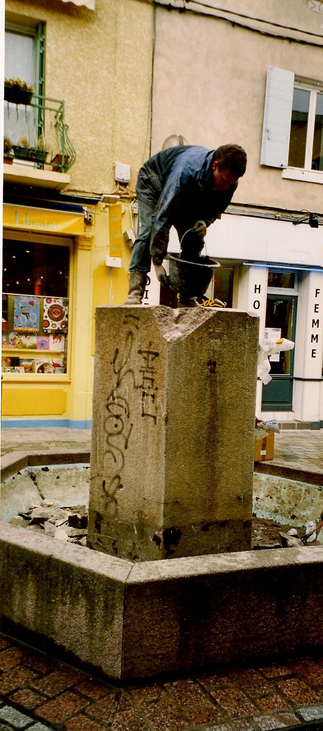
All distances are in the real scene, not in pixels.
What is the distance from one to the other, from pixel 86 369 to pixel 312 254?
4.92m

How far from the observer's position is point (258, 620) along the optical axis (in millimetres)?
2320

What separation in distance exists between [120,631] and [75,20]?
30.5 ft

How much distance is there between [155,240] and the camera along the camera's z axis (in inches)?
112

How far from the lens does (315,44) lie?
33.3 feet

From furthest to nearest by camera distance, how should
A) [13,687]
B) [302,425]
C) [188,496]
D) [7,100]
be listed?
[302,425]
[7,100]
[188,496]
[13,687]

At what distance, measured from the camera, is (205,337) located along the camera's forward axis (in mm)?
2699

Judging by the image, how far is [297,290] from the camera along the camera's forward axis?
10664 millimetres

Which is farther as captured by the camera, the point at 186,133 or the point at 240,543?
the point at 186,133

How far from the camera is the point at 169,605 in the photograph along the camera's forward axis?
7.06ft

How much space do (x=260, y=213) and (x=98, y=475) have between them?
8066 millimetres

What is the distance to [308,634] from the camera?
2428 millimetres

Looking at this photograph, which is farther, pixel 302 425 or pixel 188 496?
pixel 302 425

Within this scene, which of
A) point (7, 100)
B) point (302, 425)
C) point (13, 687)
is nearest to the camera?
point (13, 687)

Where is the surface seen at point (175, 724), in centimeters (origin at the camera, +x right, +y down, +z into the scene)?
(5, 132, 195)

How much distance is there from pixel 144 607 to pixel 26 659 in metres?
0.65

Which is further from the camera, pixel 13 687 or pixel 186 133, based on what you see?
pixel 186 133

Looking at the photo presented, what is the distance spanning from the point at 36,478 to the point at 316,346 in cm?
767

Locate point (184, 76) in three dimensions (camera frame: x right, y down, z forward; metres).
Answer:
(0.41, -5.05, 9.30)

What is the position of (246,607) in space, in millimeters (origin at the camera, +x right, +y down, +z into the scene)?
(364, 1039, 2289)

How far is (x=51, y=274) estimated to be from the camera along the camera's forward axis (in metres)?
9.16

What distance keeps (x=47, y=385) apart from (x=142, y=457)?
653 centimetres

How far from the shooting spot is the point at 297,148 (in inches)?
414
